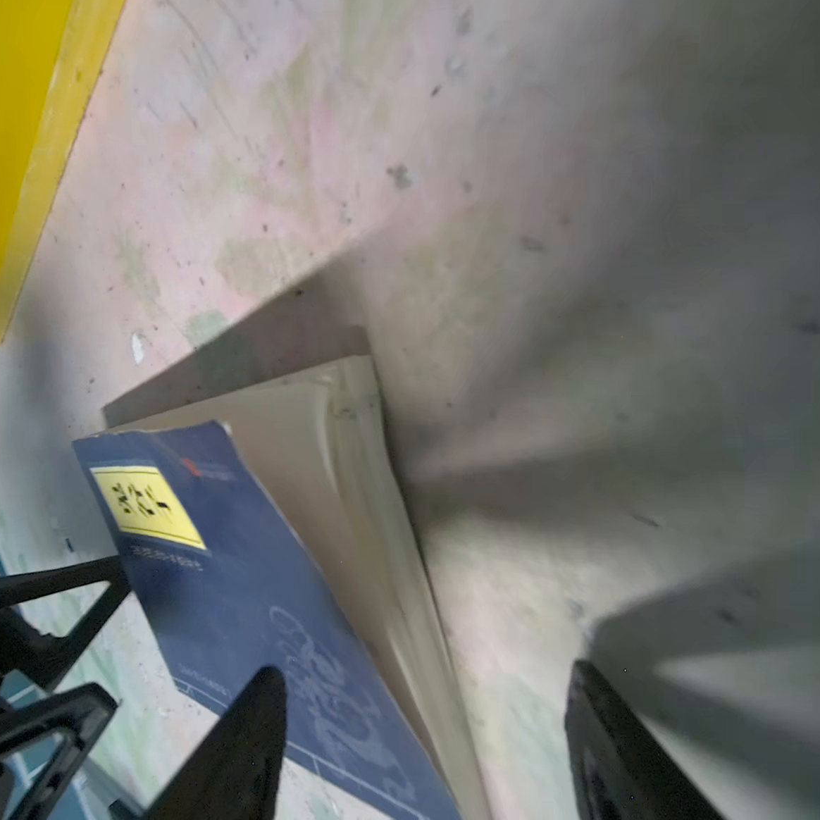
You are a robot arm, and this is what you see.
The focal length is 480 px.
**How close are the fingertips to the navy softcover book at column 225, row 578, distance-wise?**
3 inches

